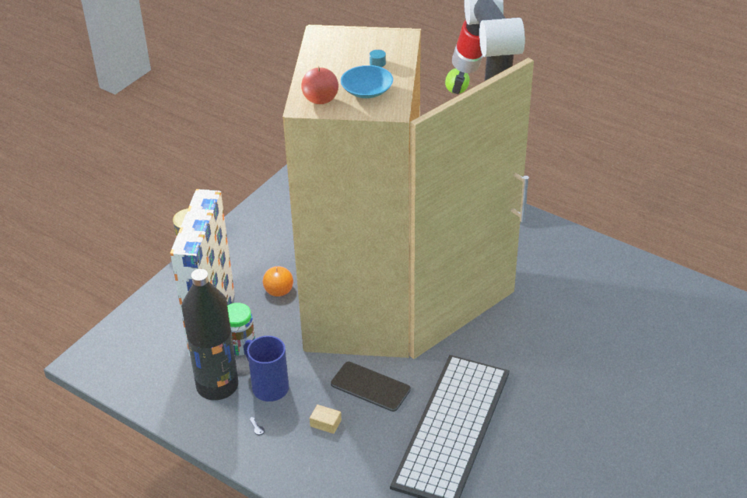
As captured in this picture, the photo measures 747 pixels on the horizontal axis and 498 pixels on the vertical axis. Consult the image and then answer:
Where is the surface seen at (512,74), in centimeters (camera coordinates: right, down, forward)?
(25.8, -32.4, 218.4)

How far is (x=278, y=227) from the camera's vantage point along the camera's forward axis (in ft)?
9.17

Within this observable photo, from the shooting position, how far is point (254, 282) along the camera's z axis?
2.65 m

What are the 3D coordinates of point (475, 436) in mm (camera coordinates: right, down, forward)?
(200, 365, 2296)

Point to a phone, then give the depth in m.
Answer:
[370, 386], 2.408 m

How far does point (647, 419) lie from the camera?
2.34m

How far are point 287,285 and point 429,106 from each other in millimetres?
2011

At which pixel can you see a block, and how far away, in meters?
(325, 419), 2.321 meters

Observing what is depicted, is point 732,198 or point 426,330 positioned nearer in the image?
point 426,330

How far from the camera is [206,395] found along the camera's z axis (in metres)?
2.39

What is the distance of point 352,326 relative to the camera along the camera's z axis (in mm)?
2428

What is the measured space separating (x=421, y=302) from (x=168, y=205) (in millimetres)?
1883

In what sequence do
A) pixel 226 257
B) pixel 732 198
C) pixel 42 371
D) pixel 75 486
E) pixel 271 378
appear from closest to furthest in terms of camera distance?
pixel 271 378, pixel 226 257, pixel 75 486, pixel 42 371, pixel 732 198

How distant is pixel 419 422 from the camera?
2331mm

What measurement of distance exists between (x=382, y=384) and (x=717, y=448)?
67.1 centimetres

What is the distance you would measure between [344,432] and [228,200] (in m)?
1.87

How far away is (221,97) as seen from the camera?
4.53 meters

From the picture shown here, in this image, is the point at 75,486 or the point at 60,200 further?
the point at 60,200

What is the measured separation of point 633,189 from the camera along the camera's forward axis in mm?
4072
